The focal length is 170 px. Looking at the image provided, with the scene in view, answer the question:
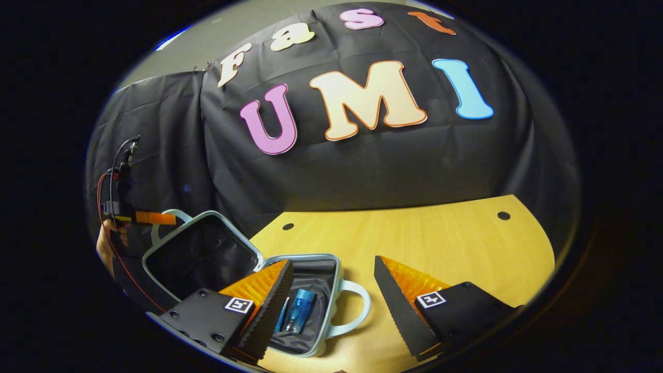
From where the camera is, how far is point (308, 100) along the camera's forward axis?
559mm

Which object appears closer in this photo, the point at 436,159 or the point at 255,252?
the point at 255,252

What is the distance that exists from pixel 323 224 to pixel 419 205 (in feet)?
1.366

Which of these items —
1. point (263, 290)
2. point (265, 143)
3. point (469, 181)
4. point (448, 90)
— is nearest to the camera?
point (263, 290)

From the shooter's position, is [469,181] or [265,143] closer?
[469,181]

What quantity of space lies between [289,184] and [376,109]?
519mm

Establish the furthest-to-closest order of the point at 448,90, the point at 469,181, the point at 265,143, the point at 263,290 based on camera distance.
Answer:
1. the point at 265,143
2. the point at 469,181
3. the point at 448,90
4. the point at 263,290

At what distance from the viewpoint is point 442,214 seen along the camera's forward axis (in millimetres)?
525

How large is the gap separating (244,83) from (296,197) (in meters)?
0.741

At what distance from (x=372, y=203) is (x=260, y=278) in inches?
24.24

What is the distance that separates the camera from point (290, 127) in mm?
613

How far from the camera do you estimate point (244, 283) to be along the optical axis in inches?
3.74

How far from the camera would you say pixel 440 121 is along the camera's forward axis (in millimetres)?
454

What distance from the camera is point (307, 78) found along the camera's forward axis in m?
0.519

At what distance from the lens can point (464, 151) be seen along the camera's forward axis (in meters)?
0.460

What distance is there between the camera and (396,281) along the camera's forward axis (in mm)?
99

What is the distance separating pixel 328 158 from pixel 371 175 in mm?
183

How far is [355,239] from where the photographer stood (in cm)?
54.6

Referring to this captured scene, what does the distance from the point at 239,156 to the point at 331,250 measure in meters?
0.693

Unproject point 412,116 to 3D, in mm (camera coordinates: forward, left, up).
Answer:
(483, -287, 298)

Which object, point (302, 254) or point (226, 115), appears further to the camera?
point (226, 115)

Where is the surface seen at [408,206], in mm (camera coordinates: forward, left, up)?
(637, -326, -74)

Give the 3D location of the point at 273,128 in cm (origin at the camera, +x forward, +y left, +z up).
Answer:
(64.5, 25.0, 30.7)
